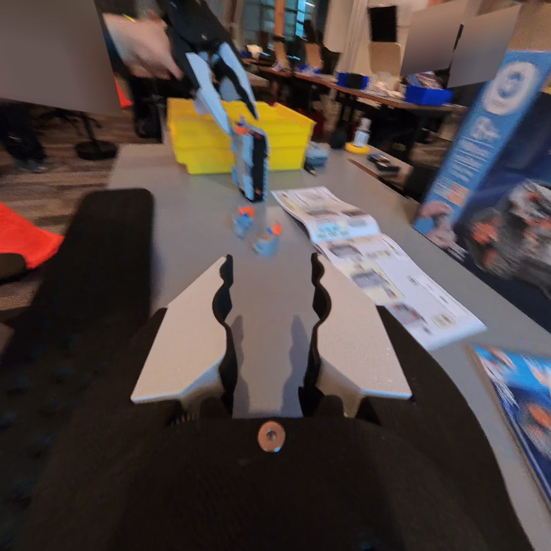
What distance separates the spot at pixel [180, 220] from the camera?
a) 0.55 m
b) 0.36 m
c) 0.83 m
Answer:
b
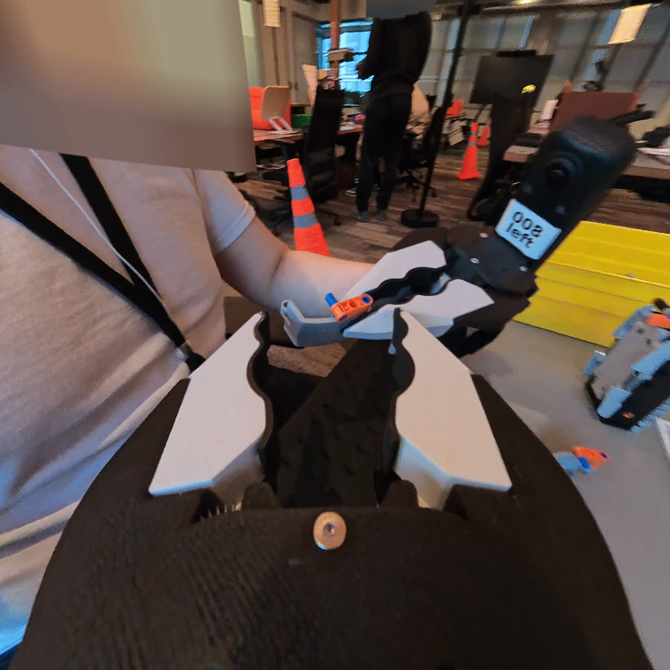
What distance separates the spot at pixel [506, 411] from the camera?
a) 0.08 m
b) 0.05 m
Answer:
a
